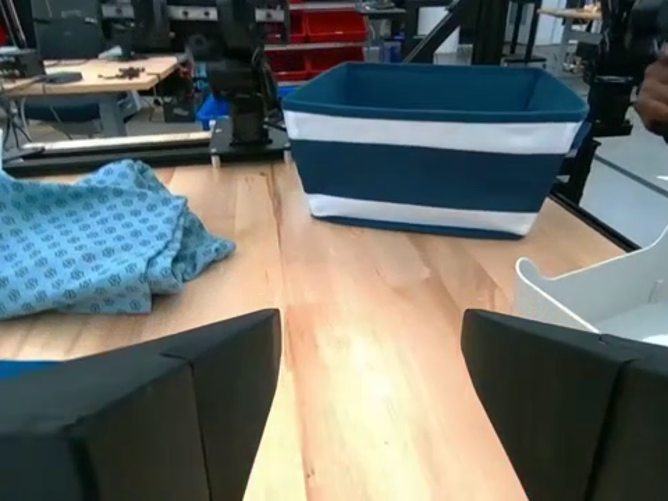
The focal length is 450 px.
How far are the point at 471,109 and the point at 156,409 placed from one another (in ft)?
2.106

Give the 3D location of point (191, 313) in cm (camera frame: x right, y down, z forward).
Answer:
(-11.5, 5.1, 36.4)

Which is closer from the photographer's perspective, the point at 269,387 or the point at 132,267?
the point at 269,387

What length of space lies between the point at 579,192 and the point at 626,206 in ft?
5.902

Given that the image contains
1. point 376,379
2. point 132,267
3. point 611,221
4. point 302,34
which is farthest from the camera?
point 302,34

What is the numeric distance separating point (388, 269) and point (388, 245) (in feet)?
0.148

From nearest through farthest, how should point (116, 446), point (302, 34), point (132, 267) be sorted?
point (116, 446)
point (132, 267)
point (302, 34)

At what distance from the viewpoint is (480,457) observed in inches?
9.61

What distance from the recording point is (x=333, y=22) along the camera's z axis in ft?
11.465

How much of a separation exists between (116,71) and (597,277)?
2.020 metres

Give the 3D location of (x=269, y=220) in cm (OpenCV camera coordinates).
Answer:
(-7.2, -3.3, 50.6)

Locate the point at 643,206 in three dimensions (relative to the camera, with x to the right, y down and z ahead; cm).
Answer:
(154.1, -21.8, 222.0)

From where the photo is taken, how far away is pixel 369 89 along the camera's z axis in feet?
2.092

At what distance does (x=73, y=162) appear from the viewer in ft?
2.124

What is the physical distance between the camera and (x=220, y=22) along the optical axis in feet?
1.411

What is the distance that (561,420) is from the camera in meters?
0.070

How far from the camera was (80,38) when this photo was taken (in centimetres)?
238.9

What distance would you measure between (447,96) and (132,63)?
6.302 feet

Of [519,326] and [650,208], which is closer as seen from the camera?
[519,326]

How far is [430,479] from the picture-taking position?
234 mm

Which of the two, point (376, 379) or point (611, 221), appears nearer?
point (376, 379)

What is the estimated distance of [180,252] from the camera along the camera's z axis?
408mm

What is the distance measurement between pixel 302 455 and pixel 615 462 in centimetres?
21.4
